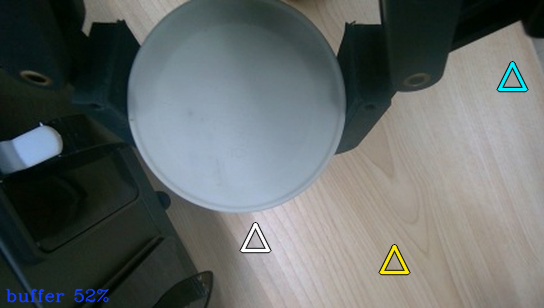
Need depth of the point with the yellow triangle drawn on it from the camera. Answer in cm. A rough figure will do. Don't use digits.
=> thirty-two centimetres
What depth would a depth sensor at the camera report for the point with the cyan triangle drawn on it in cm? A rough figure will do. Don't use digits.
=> twenty-eight centimetres
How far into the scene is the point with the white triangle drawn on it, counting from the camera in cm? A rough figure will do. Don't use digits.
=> thirty-one centimetres
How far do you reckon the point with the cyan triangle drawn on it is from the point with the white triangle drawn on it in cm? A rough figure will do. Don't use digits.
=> thirty-one centimetres
